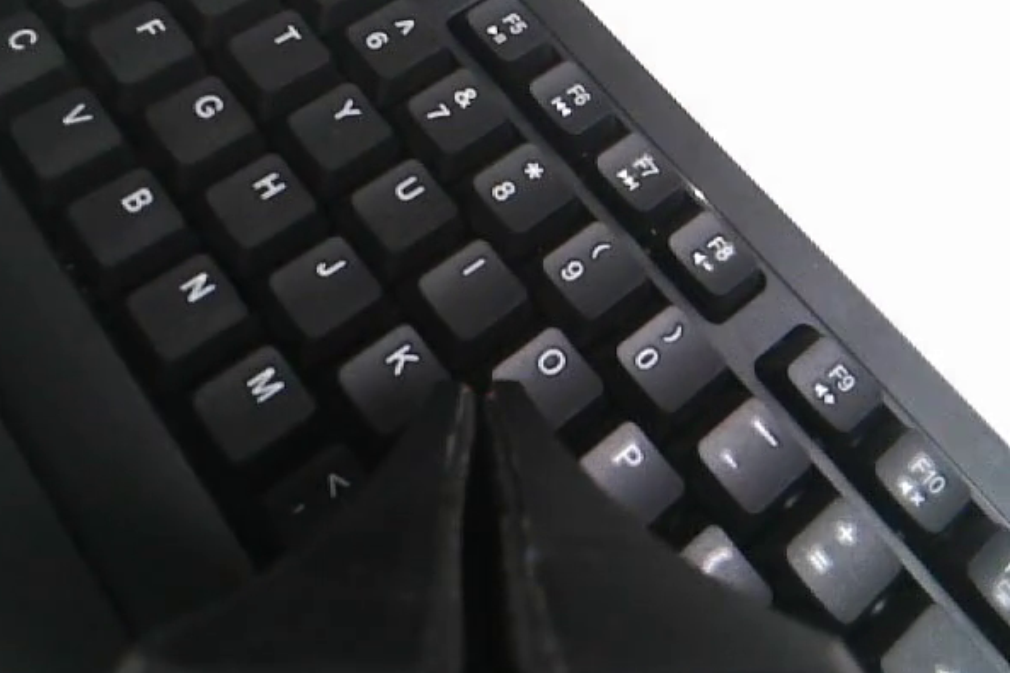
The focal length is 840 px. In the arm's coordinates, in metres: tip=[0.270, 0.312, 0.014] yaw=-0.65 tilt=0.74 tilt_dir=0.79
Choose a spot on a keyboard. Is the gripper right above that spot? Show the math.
Keyboard: at (331, 162)
Going straight down, the gripper lands at: (467, 491)
Offset right in the image ≈ -0.024 m
Offset up in the image ≈ 0.055 m
Image right, in the arm's axes = (cos(yaw), sin(yaw)) = (cos(-0.65), sin(-0.65)) = (0.796, -0.605)
Image up, in the arm's axes = (-sin(yaw), cos(yaw)) = (0.605, 0.796)
Move = offset right × image right + offset up × image up = -0.024 × (0.796, -0.605) + 0.055 × (0.605, 0.796) = (0.014, 0.058) m
Goal = tip + move = (0.270, 0.312) + (0.014, 0.058) = (0.284, 0.370) m
Distance to move = √(0.014² + 0.058²) = 0.060 m
Lined up (within 0.02 m)? 0.060 ≥ 0.02, so no
